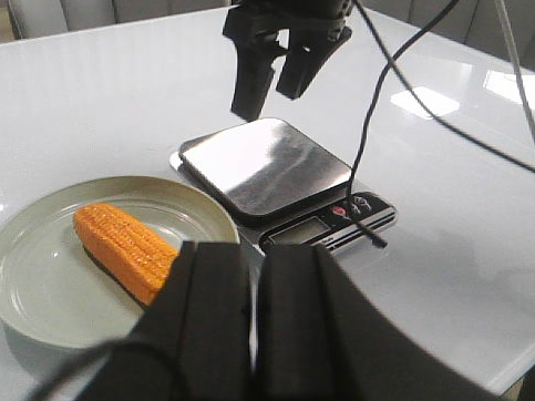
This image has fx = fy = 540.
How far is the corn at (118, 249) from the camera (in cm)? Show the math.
Real span: about 4.4 cm
Edge pixels: (104, 267), (142, 222)
Span in the image = sqrt((142 - 104)^2 + (267 - 222)^2) = 59 px
Depth = focal length * real span / span in the image = 540 * 4.4 / 59 = 40.3 cm
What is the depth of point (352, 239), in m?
0.476
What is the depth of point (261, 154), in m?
0.552
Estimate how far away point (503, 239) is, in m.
0.523
